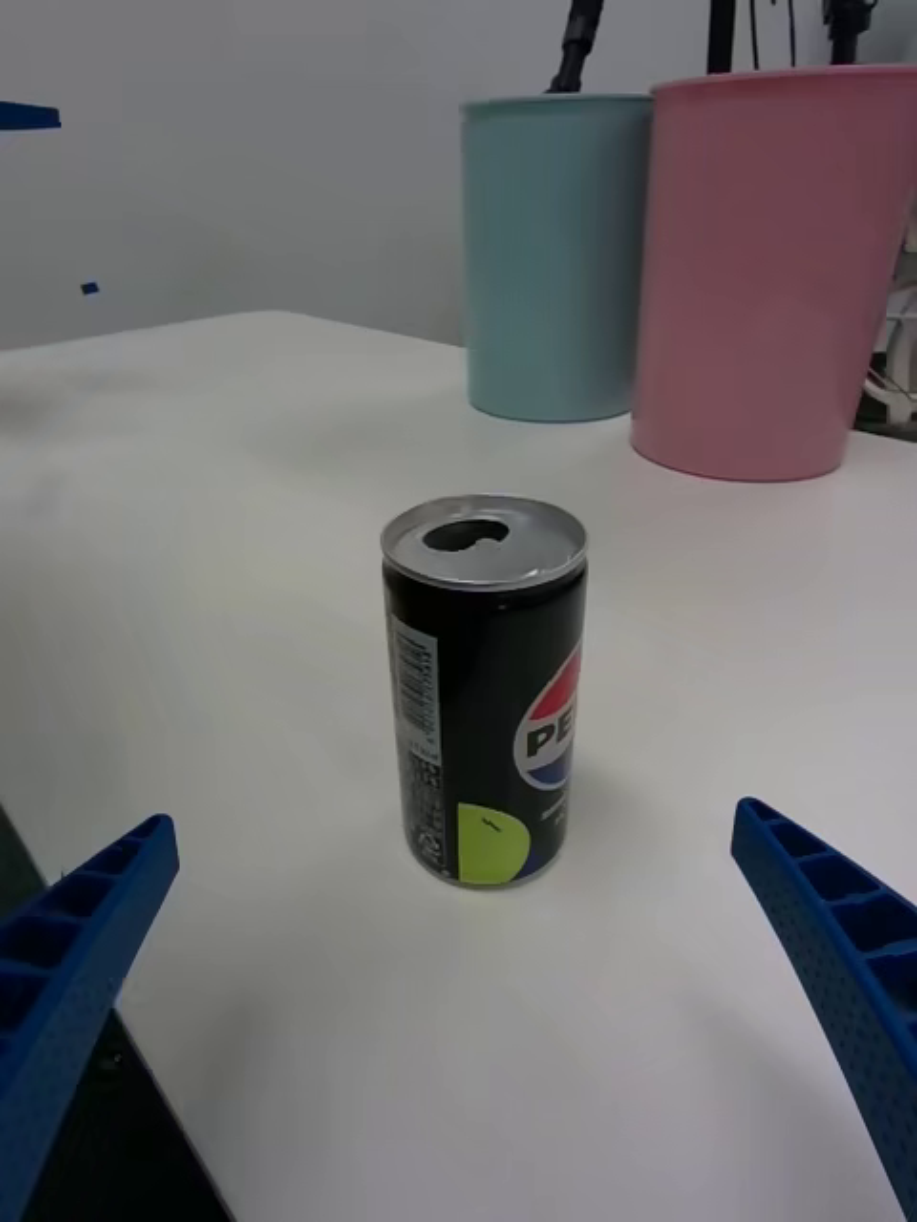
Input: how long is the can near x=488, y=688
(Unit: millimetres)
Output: 113mm.
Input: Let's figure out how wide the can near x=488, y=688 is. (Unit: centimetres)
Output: 5cm.
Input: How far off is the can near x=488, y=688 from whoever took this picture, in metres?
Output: 0.18m.
